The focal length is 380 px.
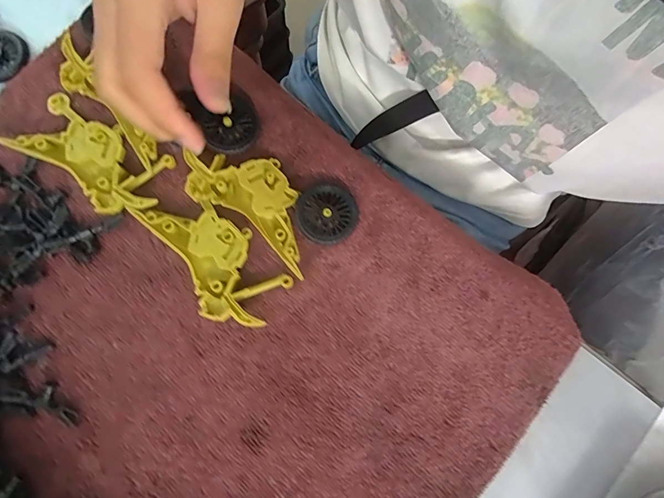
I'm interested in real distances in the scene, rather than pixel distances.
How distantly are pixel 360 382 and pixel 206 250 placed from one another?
0.122 metres

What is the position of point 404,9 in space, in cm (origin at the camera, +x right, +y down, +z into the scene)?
(4.8, -16.0, 25.2)

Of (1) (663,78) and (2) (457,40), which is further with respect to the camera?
(2) (457,40)

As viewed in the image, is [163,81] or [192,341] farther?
[192,341]

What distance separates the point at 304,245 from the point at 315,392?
3.48 inches

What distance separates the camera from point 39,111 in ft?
0.806

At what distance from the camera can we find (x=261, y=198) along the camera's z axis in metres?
0.233

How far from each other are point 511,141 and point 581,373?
164mm

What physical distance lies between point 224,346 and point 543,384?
19.0 cm

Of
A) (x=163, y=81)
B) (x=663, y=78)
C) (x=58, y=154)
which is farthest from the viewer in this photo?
(x=58, y=154)

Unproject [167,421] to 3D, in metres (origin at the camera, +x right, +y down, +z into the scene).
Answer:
(-0.096, 0.101, 0.219)

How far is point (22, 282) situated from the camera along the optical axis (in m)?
0.224

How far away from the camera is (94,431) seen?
21.8 cm

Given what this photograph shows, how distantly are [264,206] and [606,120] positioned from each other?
0.218 meters

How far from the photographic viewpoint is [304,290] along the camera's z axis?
0.764 feet

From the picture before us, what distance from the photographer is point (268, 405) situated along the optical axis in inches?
8.75

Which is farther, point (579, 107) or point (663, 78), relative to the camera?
point (579, 107)

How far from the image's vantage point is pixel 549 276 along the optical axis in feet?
1.584

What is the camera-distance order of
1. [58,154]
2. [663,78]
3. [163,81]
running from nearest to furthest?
[163,81] → [663,78] → [58,154]

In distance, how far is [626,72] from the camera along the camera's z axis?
205mm

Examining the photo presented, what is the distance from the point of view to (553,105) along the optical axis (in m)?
0.250

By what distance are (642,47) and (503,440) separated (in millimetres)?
219

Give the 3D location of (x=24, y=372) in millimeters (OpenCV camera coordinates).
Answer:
(-184, 74, 221)
